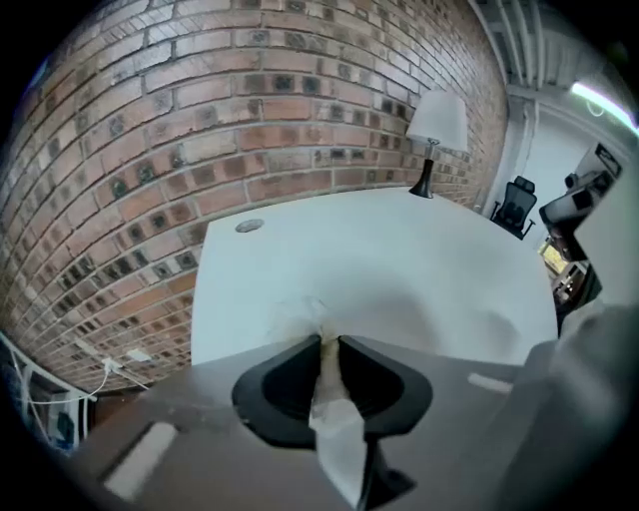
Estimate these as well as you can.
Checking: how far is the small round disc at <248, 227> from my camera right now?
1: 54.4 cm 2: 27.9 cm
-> 2
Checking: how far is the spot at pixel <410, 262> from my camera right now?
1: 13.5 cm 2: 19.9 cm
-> 2
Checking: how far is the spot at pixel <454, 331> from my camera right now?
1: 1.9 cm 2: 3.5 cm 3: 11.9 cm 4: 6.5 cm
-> 3
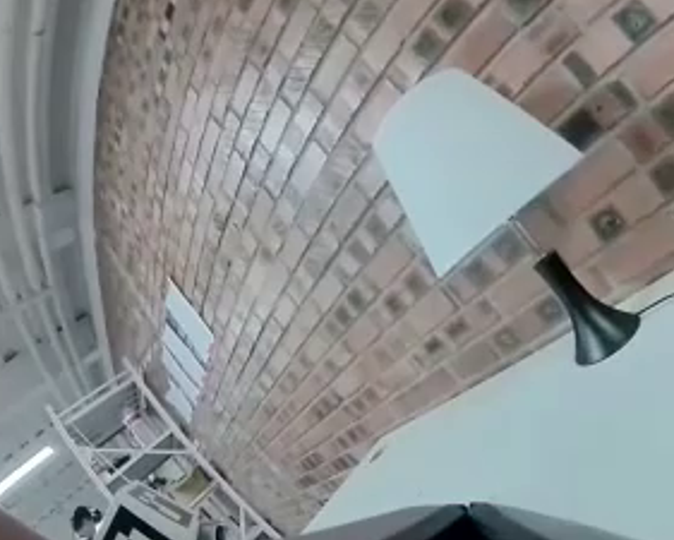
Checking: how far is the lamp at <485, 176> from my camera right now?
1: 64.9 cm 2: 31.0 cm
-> 2
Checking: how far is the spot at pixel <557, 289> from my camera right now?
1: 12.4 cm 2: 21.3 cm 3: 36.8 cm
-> 3
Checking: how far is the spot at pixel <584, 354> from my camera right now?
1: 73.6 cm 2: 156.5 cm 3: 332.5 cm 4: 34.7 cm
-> 4
